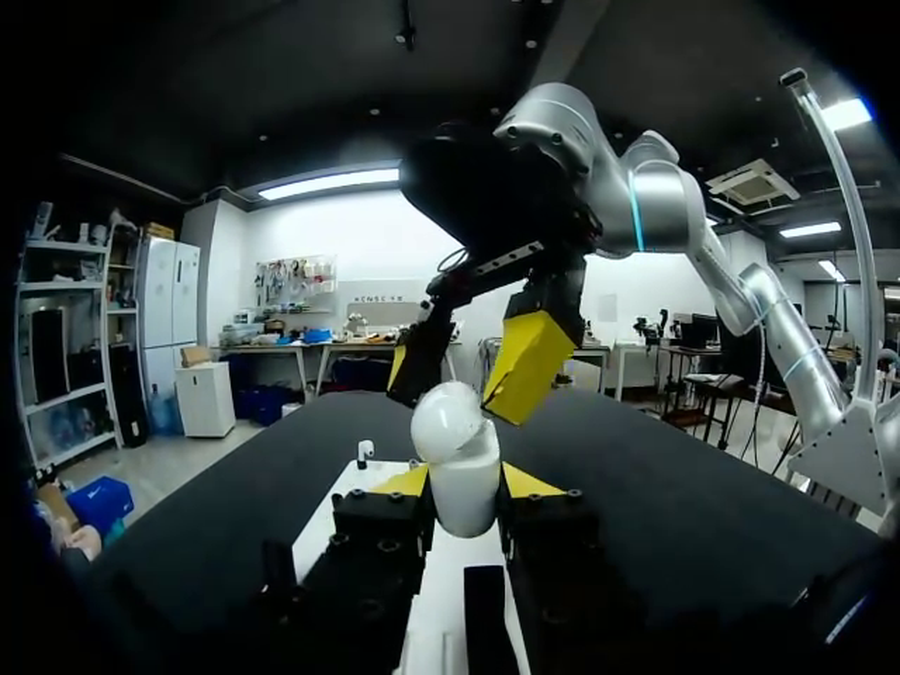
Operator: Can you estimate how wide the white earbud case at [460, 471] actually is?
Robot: about 27 mm
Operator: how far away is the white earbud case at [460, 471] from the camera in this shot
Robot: about 95 mm
